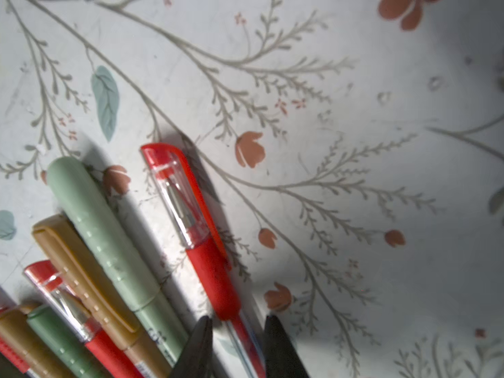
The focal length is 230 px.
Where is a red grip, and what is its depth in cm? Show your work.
Location: (209, 264)
Edges: (200, 244), (235, 316)
Size in the image = √((235 - 200)² + (316 - 244)²) = 80 px
Actual size ≈ 3.1 cm
Depth = focal length × actual size / size in the image = 230 × 3.1 / 80 = 8.9 cm
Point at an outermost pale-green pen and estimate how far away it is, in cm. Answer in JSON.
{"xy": [80, 197], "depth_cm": 8.1}
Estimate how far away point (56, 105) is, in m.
0.09
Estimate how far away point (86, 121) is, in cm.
8.5
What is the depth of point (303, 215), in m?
0.08
